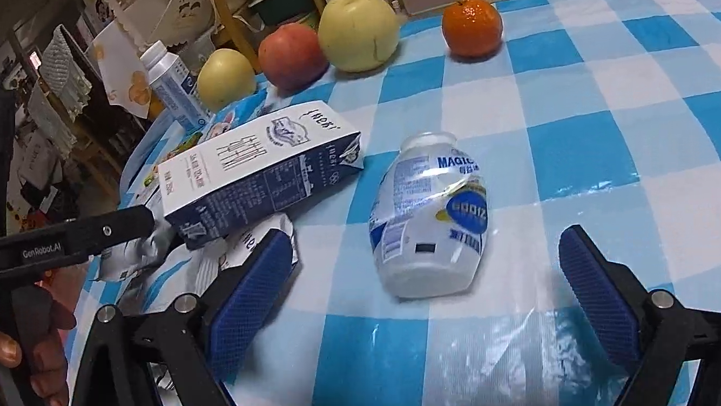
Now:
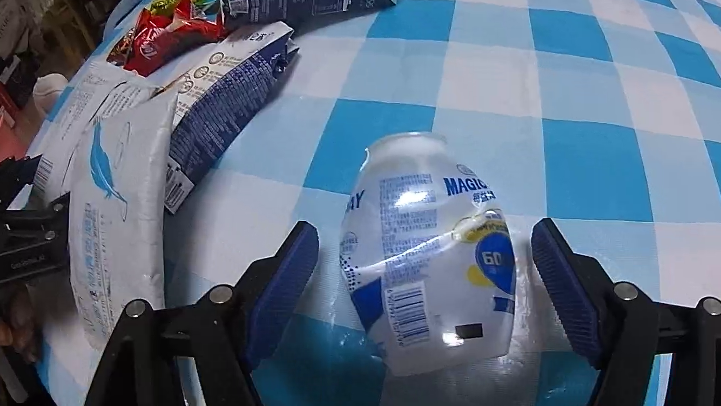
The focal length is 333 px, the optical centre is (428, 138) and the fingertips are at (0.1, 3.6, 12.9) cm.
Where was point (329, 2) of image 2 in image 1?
[290, 194]
